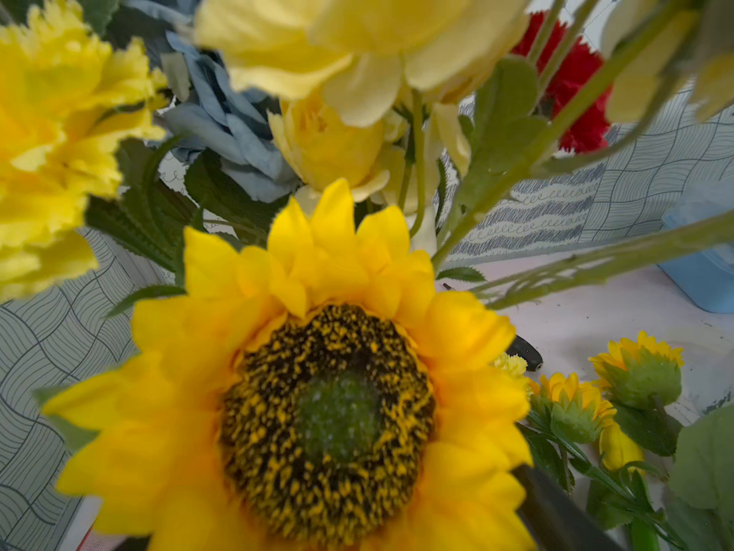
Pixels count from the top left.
Is it the low sunflower at column 328, row 419 or point column 605, row 466 that's farther from the camera? Tell me briefly. Probably point column 605, row 466.
How far apart, point to point, are the low sunflower at column 328, row 419 and point column 605, row 511? Tell me briefly. 31.4 centimeters
How long would a straight line from point column 82, row 151 to point column 567, row 449 be? Tell me briefly. Somewhere around 39.1 centimeters.
Ranking point column 567, row 449 and point column 82, row 151 by distance from the camera, which comes out farther? Tell me briefly. The farther one is point column 567, row 449.
